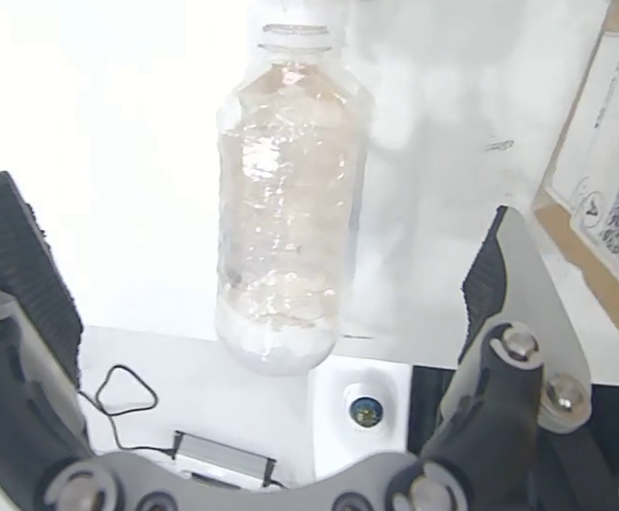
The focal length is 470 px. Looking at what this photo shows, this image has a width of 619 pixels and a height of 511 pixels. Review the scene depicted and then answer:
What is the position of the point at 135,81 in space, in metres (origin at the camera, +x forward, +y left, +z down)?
(0.232, 0.093, -0.093)

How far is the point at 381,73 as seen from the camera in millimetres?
219

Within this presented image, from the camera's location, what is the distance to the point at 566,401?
89 millimetres

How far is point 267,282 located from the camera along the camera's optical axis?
223 millimetres

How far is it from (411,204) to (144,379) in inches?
45.17

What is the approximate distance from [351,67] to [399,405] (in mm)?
572

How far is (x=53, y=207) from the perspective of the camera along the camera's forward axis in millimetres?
278

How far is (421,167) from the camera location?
242mm

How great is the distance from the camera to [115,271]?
0.30 metres

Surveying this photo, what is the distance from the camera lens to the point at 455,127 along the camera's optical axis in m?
0.23

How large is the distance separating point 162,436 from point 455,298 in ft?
4.08

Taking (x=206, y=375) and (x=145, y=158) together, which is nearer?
(x=145, y=158)

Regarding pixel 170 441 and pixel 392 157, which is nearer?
pixel 392 157

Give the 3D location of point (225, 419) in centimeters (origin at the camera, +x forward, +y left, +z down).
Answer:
(127.3, 22.3, 43.1)

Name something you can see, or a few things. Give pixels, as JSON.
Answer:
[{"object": "clear plastic bottle", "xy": [286, 195]}]

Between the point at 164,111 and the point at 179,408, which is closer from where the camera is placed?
the point at 164,111

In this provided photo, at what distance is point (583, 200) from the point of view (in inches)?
7.82

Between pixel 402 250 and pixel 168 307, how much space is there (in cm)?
15.5
